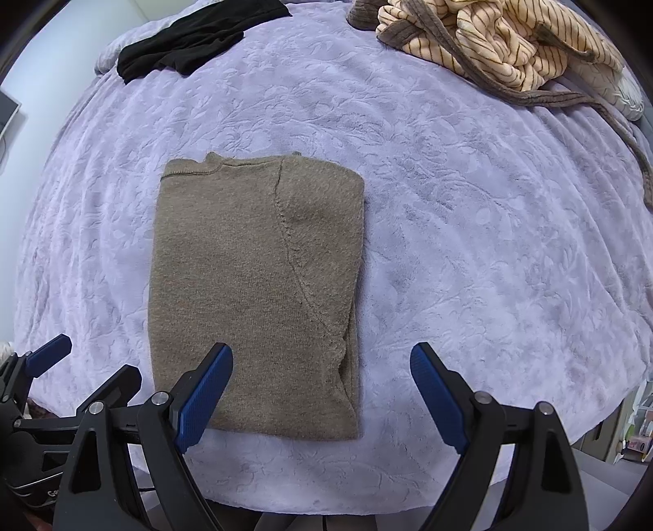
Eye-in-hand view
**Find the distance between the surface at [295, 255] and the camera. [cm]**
20.6 cm

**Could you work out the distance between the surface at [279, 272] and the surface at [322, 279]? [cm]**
3.6 cm

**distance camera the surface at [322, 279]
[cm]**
19.9 cm

